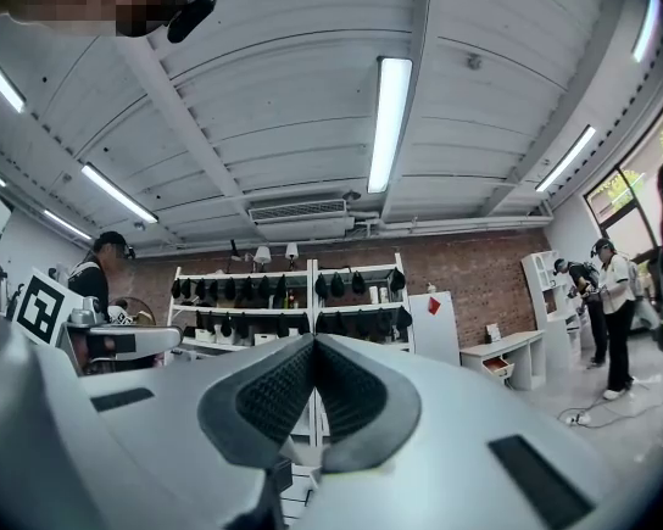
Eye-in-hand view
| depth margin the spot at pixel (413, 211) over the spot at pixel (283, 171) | 0.96 meters |
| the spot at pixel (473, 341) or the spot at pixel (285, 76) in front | the spot at pixel (285, 76) |
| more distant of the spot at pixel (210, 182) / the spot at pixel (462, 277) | the spot at pixel (462, 277) |
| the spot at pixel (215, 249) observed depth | 3.13 meters |
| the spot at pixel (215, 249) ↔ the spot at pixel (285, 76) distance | 3.10 meters |
